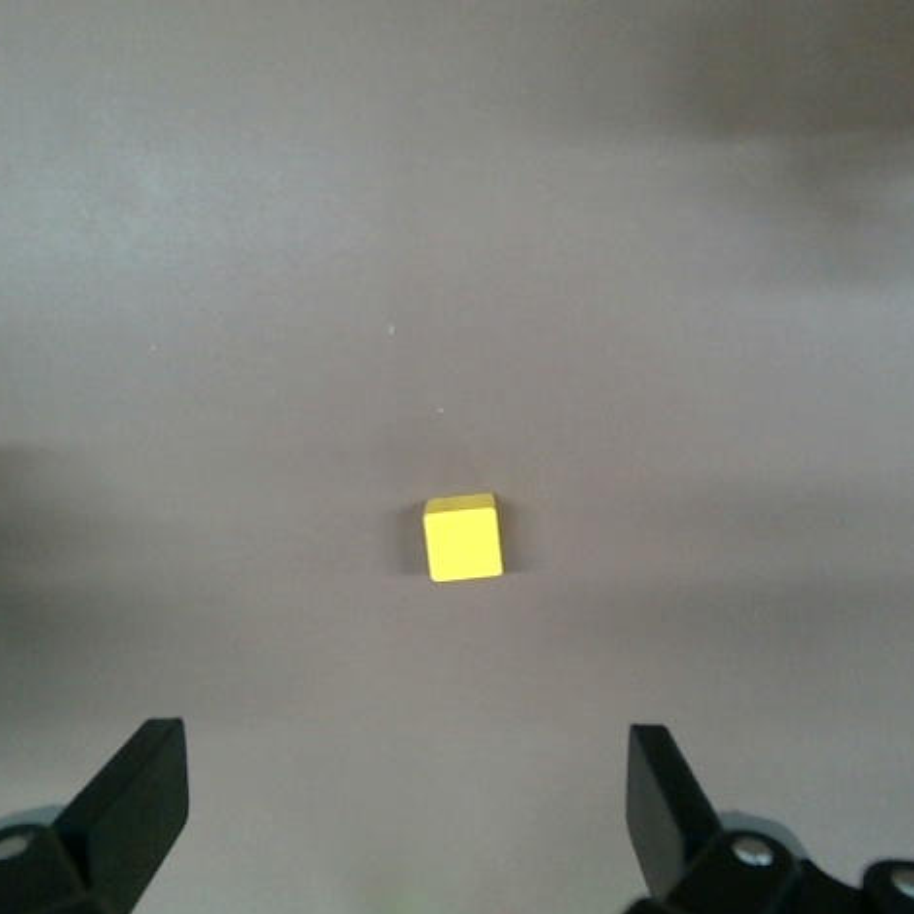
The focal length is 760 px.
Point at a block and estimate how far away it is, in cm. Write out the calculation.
Position in the image: (461, 537)
Endpoints: (424, 541), (501, 534)
Size in the image = √((501 - 424)² + (541 - 534)²) = 77 px
Real size ≈ 5.3 cm
Distance from the camera = focal length · real size / size in the image = 760 · 5.3 / 77 = 52.3 cm
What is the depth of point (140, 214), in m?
0.52
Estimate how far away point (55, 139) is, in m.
0.51
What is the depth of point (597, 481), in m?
0.56
